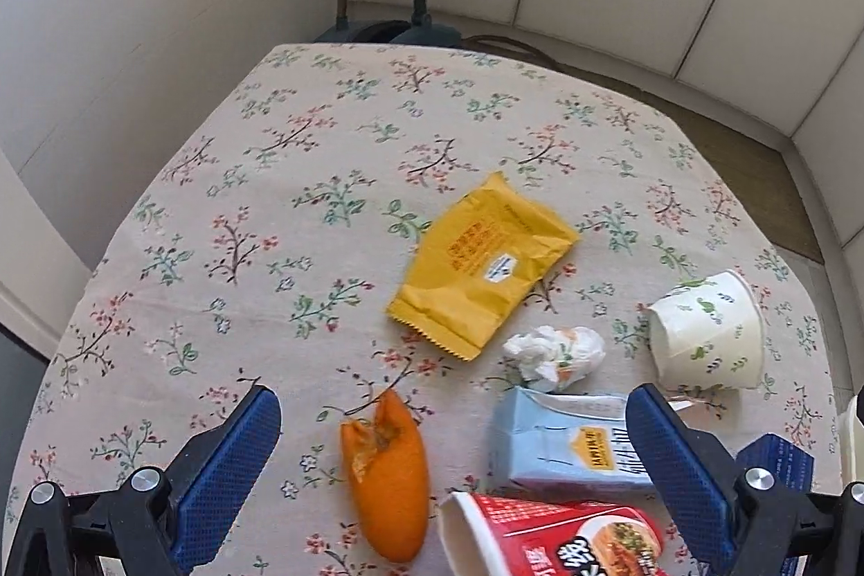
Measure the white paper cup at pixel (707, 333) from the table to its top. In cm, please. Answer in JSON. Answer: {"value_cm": 4.0}
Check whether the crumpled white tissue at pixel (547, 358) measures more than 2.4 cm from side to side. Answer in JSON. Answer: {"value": true}
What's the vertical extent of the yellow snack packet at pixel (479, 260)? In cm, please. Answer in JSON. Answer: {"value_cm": 1.8}
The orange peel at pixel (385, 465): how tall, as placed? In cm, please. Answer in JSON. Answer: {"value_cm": 2.3}
